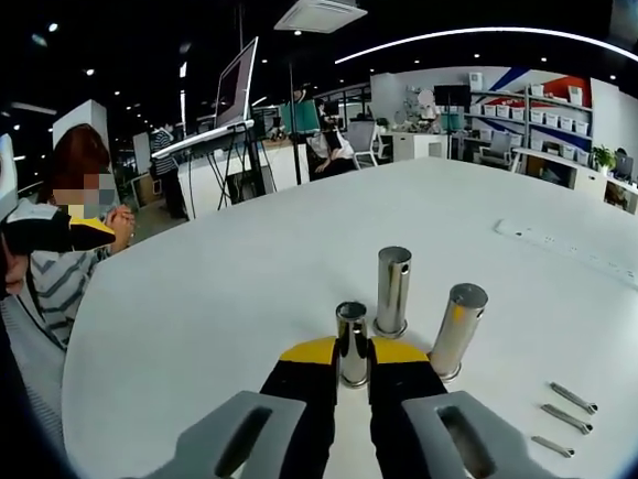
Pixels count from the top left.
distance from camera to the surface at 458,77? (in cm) 353 cm
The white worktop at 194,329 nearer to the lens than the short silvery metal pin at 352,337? no
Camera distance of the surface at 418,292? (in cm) 19 cm
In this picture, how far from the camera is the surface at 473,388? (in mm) 97 mm
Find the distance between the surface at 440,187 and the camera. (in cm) 46 cm
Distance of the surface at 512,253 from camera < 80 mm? no
